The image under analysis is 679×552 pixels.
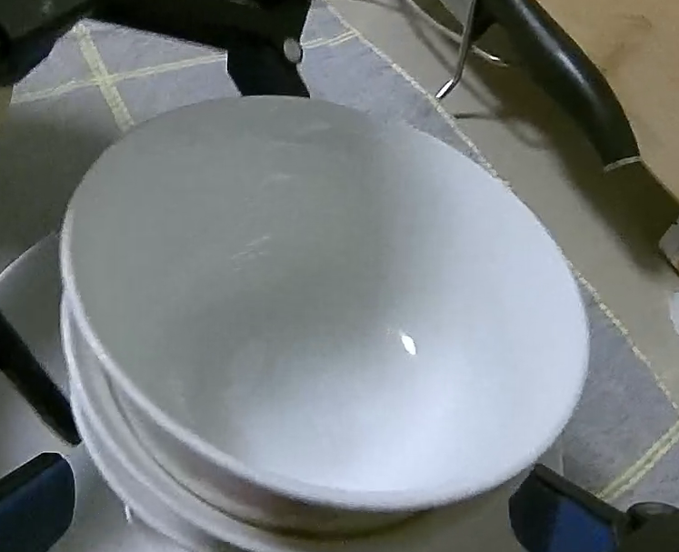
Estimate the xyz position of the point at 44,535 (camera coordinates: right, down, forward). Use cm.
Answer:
(-5.3, 4.7, 10.7)

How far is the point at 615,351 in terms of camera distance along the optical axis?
0.926ft

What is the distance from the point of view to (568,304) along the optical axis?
0.425 ft

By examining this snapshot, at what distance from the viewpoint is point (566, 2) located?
0.313m

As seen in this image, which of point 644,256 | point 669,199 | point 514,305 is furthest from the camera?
point 669,199

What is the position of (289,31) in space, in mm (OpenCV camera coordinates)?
(-14, -73, 191)

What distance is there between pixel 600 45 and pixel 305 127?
0.724 feet

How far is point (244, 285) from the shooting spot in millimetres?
144

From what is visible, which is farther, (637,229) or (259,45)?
(637,229)

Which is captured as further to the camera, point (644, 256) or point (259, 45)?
point (644, 256)

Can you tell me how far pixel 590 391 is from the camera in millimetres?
265

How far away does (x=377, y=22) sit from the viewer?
1.385 feet

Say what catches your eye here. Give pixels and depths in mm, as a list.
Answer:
- grey mat (403, 89): 373 mm

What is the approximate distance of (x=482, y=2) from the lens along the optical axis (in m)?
0.332

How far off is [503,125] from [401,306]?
0.848 ft

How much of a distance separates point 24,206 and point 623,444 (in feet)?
0.871

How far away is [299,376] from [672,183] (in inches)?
9.04

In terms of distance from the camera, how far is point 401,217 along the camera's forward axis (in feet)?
0.499
